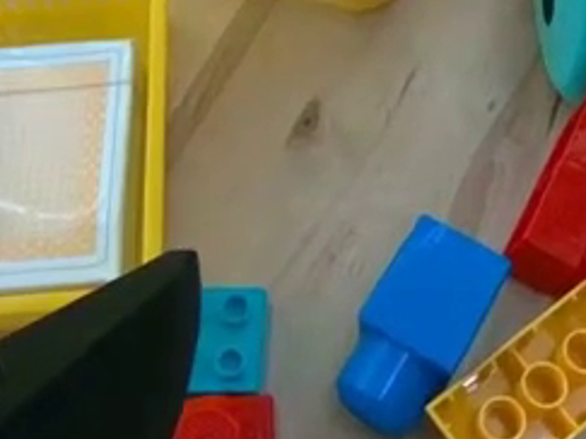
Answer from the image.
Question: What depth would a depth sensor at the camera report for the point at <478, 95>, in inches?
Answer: It's roughly 11.4 inches from the lens.

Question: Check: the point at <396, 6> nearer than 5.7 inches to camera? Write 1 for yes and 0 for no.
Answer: 0

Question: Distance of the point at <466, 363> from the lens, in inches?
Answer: 9.7 inches from the camera.

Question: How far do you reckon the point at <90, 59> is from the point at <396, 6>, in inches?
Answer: That's roughly 4.7 inches.

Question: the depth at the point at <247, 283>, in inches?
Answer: It's about 10.6 inches away.

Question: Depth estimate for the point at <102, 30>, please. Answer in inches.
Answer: 12.2 inches, roughly.

